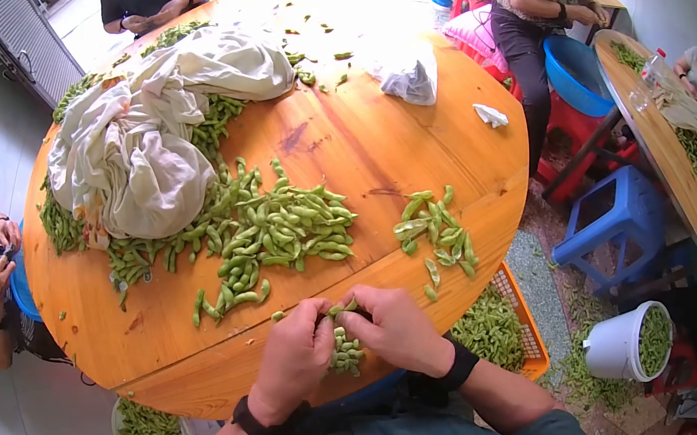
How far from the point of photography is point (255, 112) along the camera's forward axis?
545 millimetres

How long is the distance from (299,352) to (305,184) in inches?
10.40

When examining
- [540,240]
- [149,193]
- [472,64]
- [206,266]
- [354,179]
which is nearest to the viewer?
[149,193]

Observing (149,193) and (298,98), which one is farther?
(298,98)

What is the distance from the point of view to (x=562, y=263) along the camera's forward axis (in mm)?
1191

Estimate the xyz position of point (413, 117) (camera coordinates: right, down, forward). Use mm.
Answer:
(118, -176, 526)

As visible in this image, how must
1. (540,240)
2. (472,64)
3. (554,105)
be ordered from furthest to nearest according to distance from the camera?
(540,240)
(554,105)
(472,64)

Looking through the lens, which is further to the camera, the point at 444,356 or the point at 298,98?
the point at 298,98

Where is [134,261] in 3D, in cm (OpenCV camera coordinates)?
(-34.5, 7.1, 41.5)

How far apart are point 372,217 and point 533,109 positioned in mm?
943

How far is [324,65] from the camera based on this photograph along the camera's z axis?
591mm

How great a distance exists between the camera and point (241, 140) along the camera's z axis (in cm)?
51.7

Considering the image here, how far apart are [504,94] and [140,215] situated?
0.701 meters

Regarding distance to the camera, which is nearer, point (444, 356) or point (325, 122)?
point (444, 356)

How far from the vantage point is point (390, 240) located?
0.430m

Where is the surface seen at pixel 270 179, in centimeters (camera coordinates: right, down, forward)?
(-12.3, -6.1, 47.9)

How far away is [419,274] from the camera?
1.347 ft

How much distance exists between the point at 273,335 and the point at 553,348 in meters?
1.319

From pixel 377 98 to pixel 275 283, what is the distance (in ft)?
1.226

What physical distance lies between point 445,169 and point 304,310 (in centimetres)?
31.2

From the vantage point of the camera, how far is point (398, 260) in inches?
16.44

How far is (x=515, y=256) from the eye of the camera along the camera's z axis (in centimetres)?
121.3

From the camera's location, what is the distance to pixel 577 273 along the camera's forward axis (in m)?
1.189
